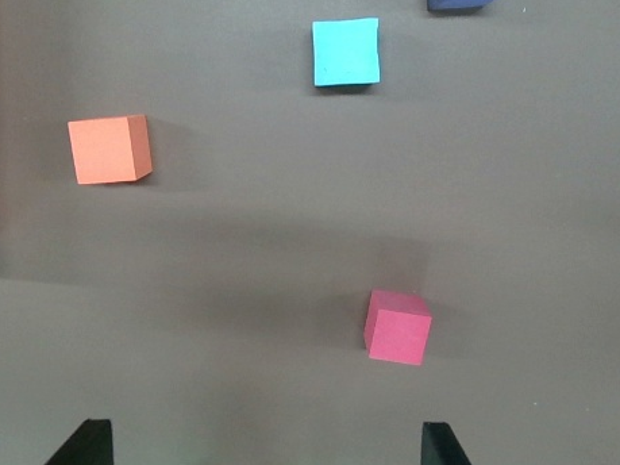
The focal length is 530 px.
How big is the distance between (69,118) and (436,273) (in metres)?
0.445

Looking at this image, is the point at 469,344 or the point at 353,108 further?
the point at 469,344

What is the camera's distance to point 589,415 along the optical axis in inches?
25.96

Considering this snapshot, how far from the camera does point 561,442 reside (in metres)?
0.669

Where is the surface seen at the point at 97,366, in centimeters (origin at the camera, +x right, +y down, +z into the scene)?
(-26.1, 16.6, 63.7)

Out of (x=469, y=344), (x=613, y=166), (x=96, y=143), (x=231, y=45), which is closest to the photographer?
(x=96, y=143)

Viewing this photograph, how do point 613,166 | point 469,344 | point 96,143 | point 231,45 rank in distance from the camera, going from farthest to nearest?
point 469,344 → point 613,166 → point 231,45 → point 96,143

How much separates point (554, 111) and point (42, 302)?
0.621 m

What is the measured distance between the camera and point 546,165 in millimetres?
579

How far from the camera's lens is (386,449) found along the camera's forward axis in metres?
0.670

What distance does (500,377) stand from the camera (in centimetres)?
64.5

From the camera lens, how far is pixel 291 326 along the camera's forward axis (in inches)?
24.61

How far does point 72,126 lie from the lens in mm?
504

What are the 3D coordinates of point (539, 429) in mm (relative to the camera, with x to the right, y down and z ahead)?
(292, 250, 664)

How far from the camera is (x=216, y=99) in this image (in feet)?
1.830

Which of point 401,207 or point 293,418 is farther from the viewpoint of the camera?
point 293,418

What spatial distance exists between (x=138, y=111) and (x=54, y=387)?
36.0 centimetres

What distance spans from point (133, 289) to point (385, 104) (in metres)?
0.357

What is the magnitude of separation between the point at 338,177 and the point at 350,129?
5.4 centimetres

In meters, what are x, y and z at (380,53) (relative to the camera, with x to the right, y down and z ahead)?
(0.073, -0.187, 0.547)

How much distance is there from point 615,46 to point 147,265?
1.839 feet

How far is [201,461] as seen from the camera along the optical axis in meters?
0.673

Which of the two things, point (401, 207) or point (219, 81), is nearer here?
point (219, 81)
